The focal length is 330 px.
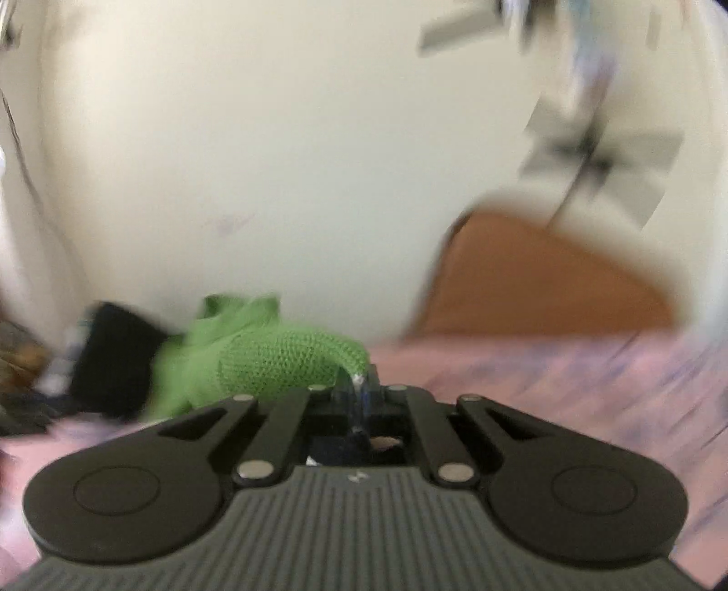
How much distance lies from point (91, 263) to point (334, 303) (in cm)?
70.9

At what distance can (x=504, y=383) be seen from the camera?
13.32 inches

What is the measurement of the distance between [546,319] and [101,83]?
0.969m

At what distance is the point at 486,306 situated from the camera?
0.452 meters

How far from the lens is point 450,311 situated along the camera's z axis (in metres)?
0.474

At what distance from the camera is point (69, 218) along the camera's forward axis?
27.13 inches

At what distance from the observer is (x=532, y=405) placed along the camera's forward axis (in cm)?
29.6

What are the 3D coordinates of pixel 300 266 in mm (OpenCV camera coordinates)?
(-89, -60, 543)

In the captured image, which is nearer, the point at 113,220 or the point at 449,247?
the point at 449,247

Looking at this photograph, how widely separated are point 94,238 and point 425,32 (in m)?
0.848

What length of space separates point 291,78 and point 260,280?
1.102 ft

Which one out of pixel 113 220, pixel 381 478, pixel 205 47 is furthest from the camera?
pixel 113 220

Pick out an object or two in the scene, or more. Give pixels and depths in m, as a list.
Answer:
- brown wooden headboard [537,282]: 0.416 m

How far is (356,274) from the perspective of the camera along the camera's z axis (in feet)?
1.702

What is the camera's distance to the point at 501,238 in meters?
0.415

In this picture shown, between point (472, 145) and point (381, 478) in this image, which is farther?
point (472, 145)

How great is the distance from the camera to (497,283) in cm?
43.7

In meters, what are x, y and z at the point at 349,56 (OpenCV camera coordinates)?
(-0.009, -0.334, 0.378)
